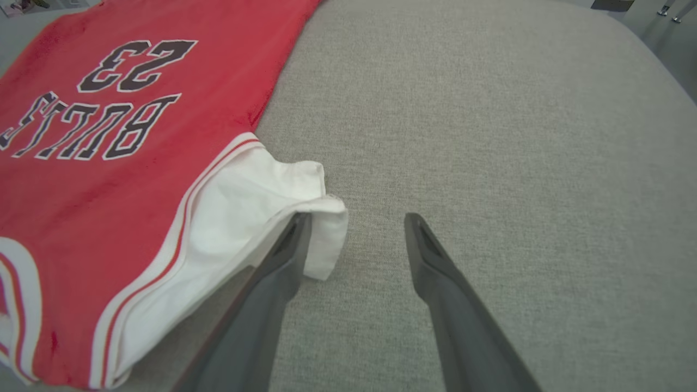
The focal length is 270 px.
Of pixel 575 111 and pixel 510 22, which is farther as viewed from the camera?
pixel 510 22

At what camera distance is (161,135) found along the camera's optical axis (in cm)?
19.7

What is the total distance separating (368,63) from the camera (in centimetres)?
23.3

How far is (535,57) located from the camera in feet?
0.779

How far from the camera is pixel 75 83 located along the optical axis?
24.3cm

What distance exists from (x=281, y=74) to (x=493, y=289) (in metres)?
0.223

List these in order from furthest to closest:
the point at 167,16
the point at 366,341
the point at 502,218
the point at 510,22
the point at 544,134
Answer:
the point at 167,16, the point at 510,22, the point at 544,134, the point at 502,218, the point at 366,341

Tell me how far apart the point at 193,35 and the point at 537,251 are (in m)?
0.359

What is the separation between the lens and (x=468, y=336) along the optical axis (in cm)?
6.4

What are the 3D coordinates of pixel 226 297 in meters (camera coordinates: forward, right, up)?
(0.145, -0.067, -0.056)

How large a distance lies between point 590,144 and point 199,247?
26.4 centimetres

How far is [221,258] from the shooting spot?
137 mm

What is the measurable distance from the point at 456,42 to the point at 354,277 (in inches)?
9.41

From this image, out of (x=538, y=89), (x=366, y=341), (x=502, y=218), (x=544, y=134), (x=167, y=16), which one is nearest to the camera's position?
(x=366, y=341)

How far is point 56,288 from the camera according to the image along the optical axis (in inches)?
5.59

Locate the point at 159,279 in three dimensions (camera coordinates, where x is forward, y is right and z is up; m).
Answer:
(0.139, -0.100, -0.044)

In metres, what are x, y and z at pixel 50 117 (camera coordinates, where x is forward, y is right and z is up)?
(0.220, -0.262, 0.069)

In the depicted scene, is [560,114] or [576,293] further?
[560,114]

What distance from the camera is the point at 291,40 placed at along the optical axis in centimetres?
25.1

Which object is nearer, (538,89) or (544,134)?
(544,134)

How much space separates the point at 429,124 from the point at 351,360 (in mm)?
158

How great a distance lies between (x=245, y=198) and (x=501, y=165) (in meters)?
0.163

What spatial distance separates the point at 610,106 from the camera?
20.6 centimetres
